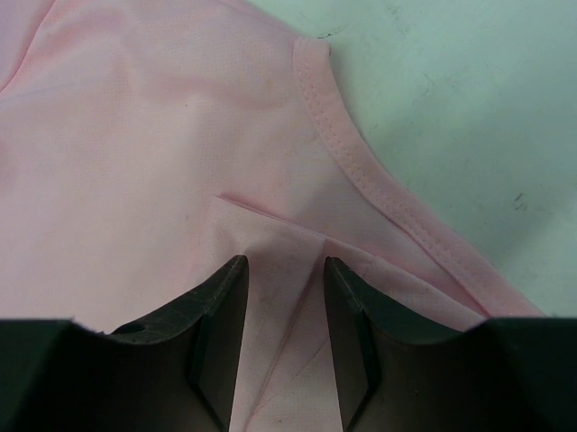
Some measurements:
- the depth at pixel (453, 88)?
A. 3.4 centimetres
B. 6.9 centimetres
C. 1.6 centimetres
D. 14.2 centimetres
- D. 14.2 centimetres
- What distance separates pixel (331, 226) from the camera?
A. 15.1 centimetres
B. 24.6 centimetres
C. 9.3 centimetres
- A. 15.1 centimetres
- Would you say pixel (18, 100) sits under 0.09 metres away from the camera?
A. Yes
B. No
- B. No
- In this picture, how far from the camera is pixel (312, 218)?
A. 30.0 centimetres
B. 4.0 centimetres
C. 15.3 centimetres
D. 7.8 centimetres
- C. 15.3 centimetres
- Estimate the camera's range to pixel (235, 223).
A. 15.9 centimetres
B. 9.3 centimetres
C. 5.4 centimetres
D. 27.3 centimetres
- A. 15.9 centimetres
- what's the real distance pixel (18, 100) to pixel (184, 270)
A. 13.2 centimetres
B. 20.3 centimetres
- A. 13.2 centimetres
